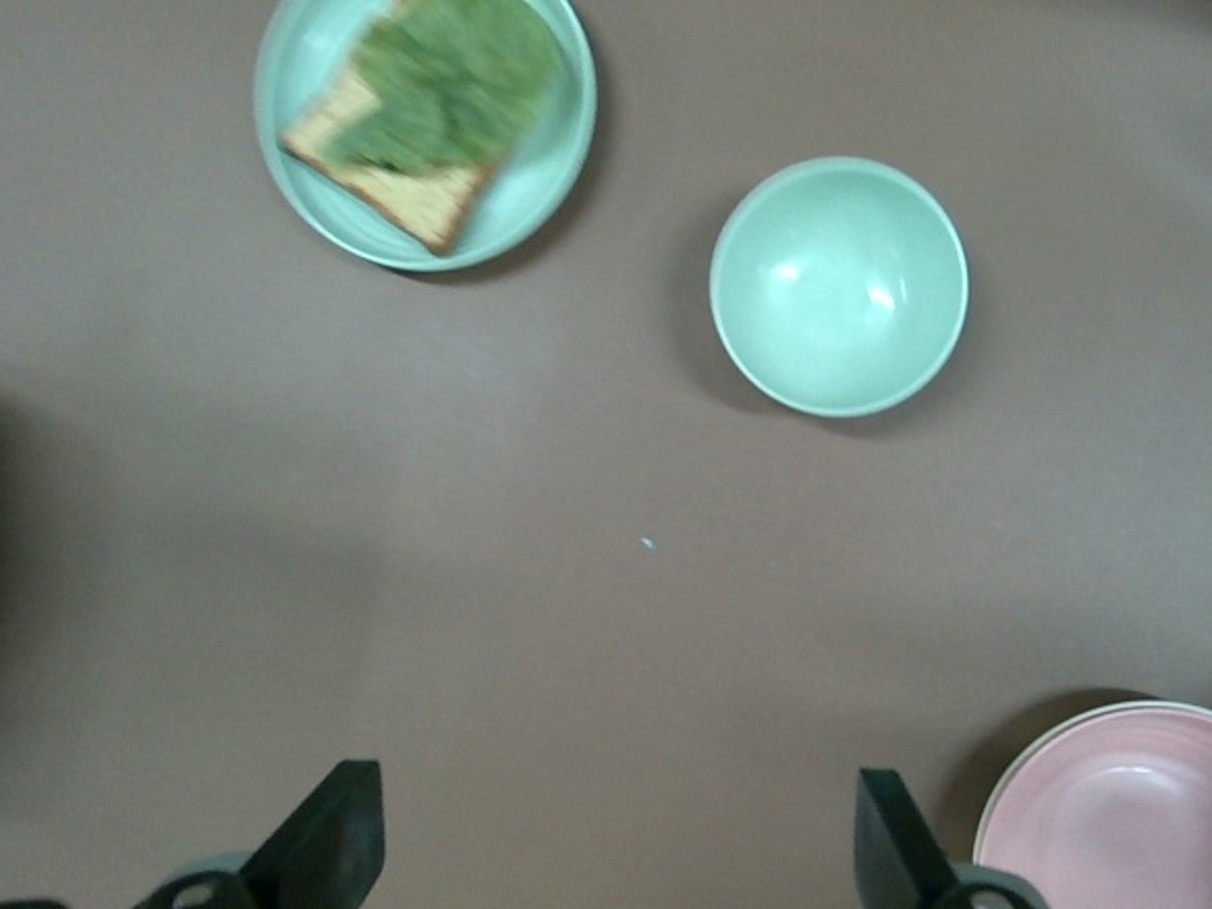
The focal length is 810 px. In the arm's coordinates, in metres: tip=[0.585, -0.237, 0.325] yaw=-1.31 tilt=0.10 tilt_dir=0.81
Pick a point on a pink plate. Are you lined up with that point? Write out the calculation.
Pink plate: at (1146, 808)
Spot straight below the gripper: (684, 609)
Error right in the picture ~ 0.269 m
Error up in the picture ~ -0.121 m
Picture right, in the arm's axes = (cos(yaw), sin(yaw)) = (cos(-1.31), sin(-1.31)) = (0.258, -0.966)
Picture up, in the arm's axes = (-sin(yaw), cos(yaw)) = (0.966, 0.258)
Move = error right * picture right + error up * picture up = 0.269 * (0.258, -0.966) + (-0.121) * (0.966, 0.258) = (-0.047, -0.291) m
New position = tip + move = (0.585, -0.237) + (-0.047, -0.291) = (0.538, -0.528) m
Length of the move = sqrt((-0.047)**2 + (-0.291)**2) = 0.295 m
Lined up (within 0.02 m)? 0.295 >= 0.02, so no
